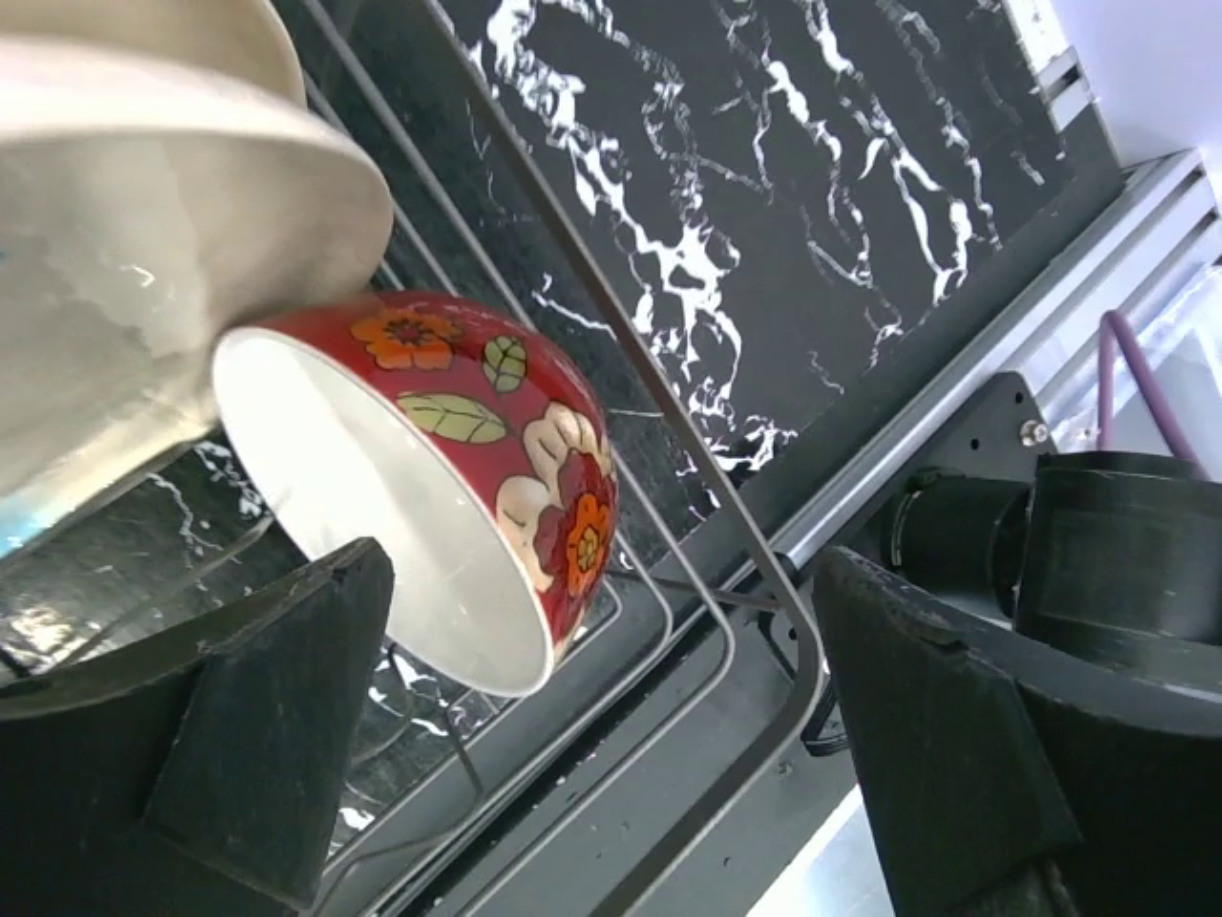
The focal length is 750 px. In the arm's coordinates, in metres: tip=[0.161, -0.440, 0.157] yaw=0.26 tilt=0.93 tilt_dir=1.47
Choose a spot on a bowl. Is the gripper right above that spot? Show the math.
Bowl: pixel (413, 421)
Where the gripper would land: (572, 551)
Gap right in the image ~ -0.035 m
Gap up in the image ~ 0.027 m
Image right, in the arm's axes = (cos(yaw), sin(yaw)) = (cos(0.26), sin(0.26)) = (0.966, 0.257)
Image up, in the arm's axes = (-sin(yaw), cos(yaw)) = (-0.257, 0.966)
Move = gap right * image right + gap up * image up = -0.035 * (0.966, 0.257) + 0.027 * (-0.257, 0.966) = (-0.041, 0.017) m
New position = tip + move = (0.161, -0.440) + (-0.041, 0.017) = (0.120, -0.423) m
Length of the move = sqrt((-0.041)**2 + 0.017**2) = 0.044 m
Lined up (within 0.02 m)? 0.044 >= 0.02, so no
